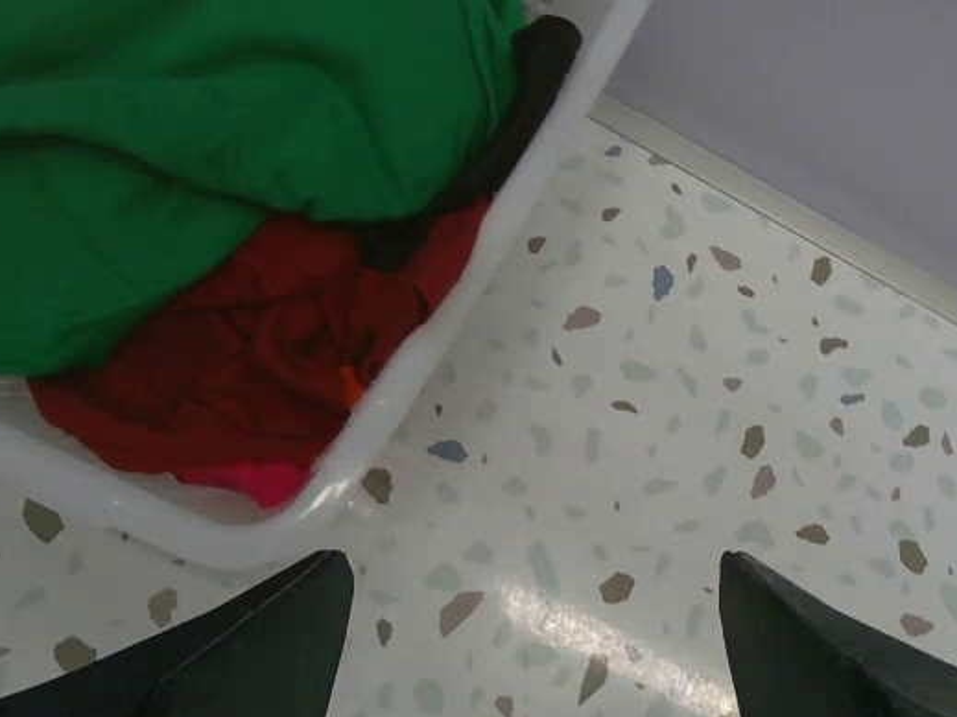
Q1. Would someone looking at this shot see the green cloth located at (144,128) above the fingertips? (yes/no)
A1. yes

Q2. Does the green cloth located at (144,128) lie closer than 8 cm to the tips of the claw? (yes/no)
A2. no

